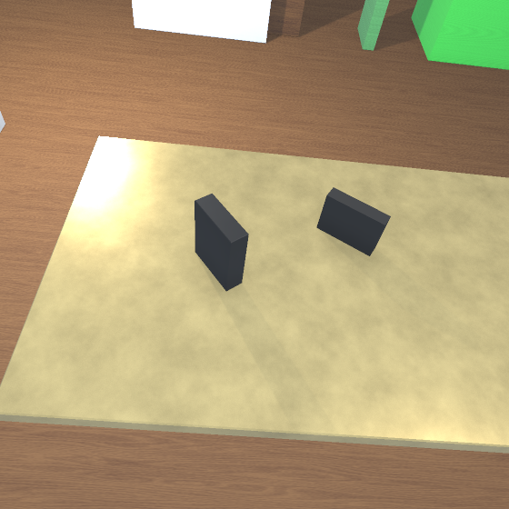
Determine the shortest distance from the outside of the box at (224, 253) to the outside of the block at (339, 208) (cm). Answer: 18.0
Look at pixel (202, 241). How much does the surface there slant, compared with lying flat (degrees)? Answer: 90
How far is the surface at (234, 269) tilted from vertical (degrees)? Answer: 0
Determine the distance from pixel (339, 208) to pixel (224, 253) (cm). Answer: 22.0
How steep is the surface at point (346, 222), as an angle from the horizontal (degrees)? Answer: 90
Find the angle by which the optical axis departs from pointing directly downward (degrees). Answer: 38
